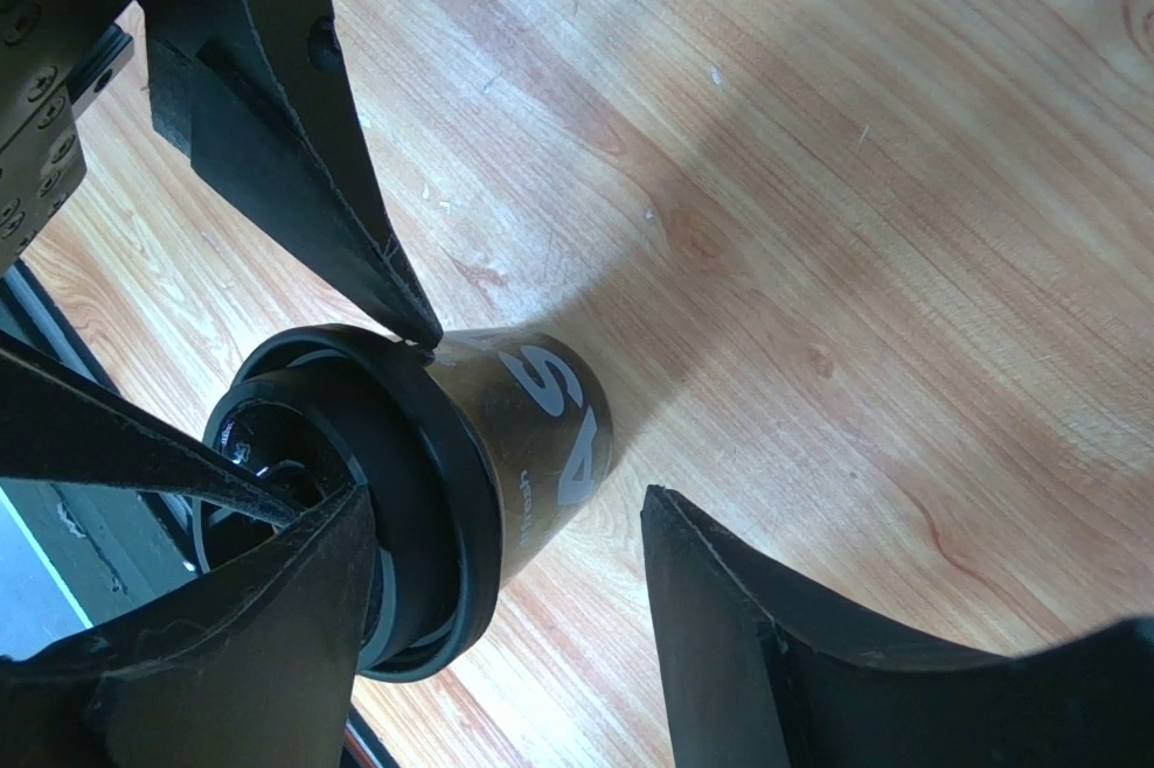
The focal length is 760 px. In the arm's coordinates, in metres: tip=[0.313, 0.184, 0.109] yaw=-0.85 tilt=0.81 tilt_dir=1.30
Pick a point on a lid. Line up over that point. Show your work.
Lid: at (465, 526)
Where the gripper would land: (669, 408)
Offset right in the picture ≈ -0.008 m
Offset up in the picture ≈ -0.006 m
Picture right, in the arm's axes = (cos(yaw), sin(yaw)) = (cos(-0.85), sin(-0.85)) = (0.660, -0.751)
Picture up, in the arm's axes = (-sin(yaw), cos(yaw)) = (0.751, 0.660)
Move = offset right × picture right + offset up × picture up = -0.008 × (0.660, -0.751) + (-0.006) × (0.751, 0.660) = (-0.010, 0.002) m
New position = tip + move = (0.313, 0.184) + (-0.010, 0.002) = (0.303, 0.186) m
Distance to move = √((-0.010)² + 0.002²) = 0.010 m
Lined up already (within 0.02 m)? 0.010 < 0.02, so yes
